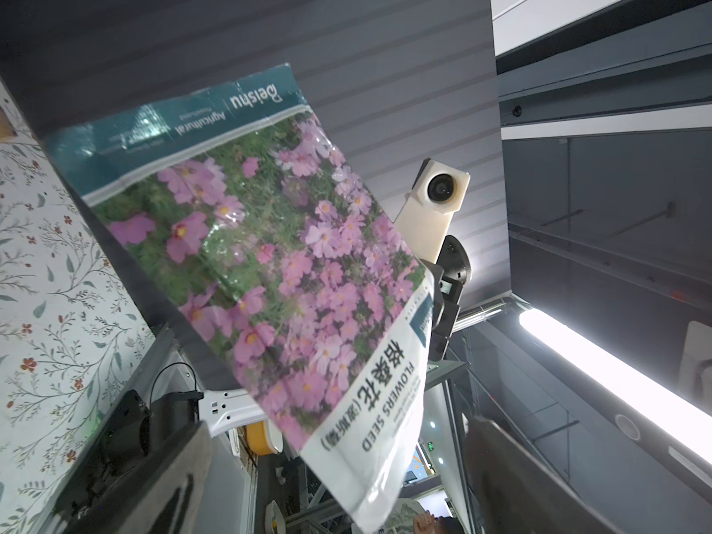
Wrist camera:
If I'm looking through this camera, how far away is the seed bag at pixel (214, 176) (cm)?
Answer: Looks like 11.5 cm.
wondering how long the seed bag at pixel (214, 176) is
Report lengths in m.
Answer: It measures roughly 0.162 m.
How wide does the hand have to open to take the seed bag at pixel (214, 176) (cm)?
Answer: Around 10.1 cm across.
